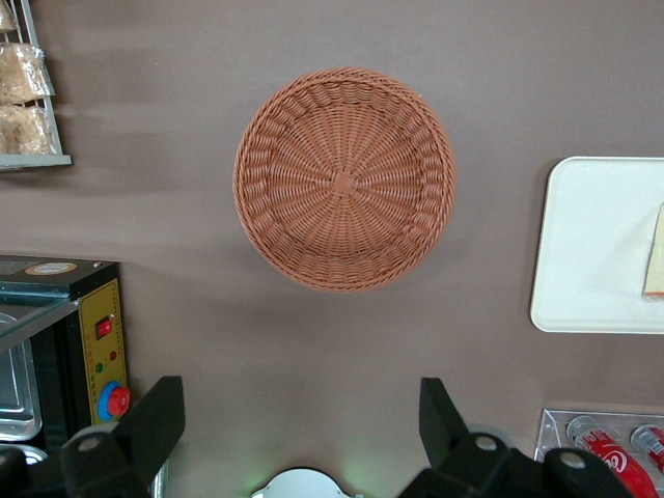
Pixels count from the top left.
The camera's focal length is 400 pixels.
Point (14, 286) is 12.3 cm above the table.
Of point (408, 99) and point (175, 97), point (408, 99) is higher.
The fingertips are 44.8 cm off the table.
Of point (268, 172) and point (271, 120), point (268, 172) is lower.
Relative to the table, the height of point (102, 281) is 5.1 cm.
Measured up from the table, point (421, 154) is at 2.3 cm.
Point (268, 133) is 3.5 cm above the table.
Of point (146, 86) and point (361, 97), point (146, 86) is lower.
